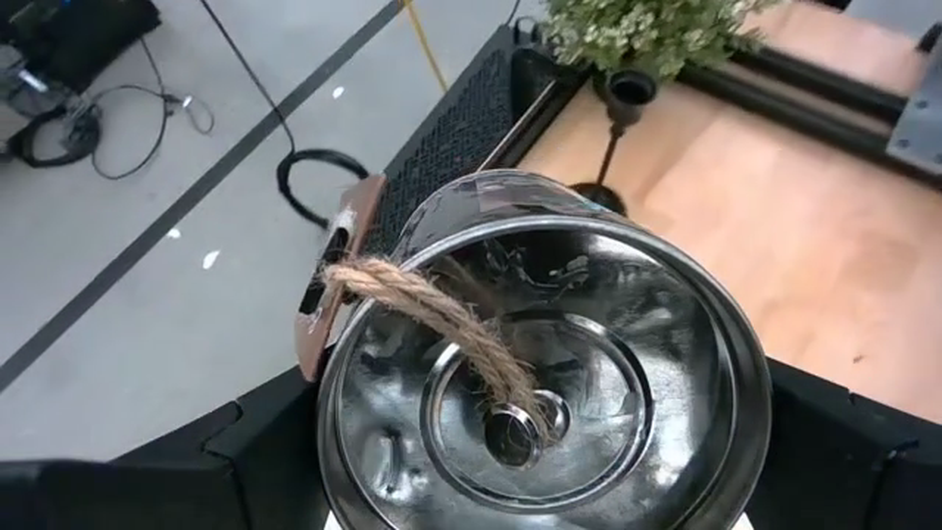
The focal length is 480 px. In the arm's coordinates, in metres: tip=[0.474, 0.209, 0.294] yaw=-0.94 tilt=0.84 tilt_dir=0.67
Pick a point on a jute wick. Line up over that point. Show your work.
Jute wick: pixel (440, 324)
Where the gripper would land: (519, 352)
Error right in the picture ≈ -0.013 m
Error up in the picture ≈ -0.006 m, after correcting for the viewing angle (in raw pixels, the point is above the landing spot)
Picture right, in the arm's axes = (cos(yaw), sin(yaw)) = (cos(-0.94), sin(-0.94)) = (0.590, -0.808)
Picture up, in the arm's axes = (-sin(yaw), cos(yaw)) = (0.808, 0.590)
Move = error right × picture right + error up × picture up = -0.013 × (0.590, -0.808) + (-0.006) × (0.808, 0.590) = (-0.013, 0.007) m
Goal = tip + move = (0.474, 0.209) + (-0.013, 0.007) = (0.461, 0.216) m
Length of the move = √((-0.013)² + 0.007²) = 0.015 m
Already lined up (within 0.02 m)? 0.015 < 0.02, so yes
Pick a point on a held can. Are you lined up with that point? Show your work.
Held can: pixel (543, 392)
Where the gripper would land: (519, 352)
Error right in the picture ≈ 0.003 m
Error up in the picture ≈ -0.015 m
Picture right, in the arm's axes = (cos(yaw), sin(yaw)) = (cos(-0.94), sin(-0.94)) = (0.590, -0.808)
Picture up, in the arm's axes = (-sin(yaw), cos(yaw)) = (0.808, 0.590)
Move = error right × picture right + error up × picture up = 0.003 × (0.590, -0.808) + (-0.015) × (0.808, 0.590) = (-0.010, -0.011) m
Goal = tip + move = (0.474, 0.209) + (-0.010, -0.011) = (0.464, 0.198) m
Length of the move = √((-0.010)² + (-0.011)²) = 0.015 m
Lined up (within 0.02 m)? 0.015 < 0.02, so yes
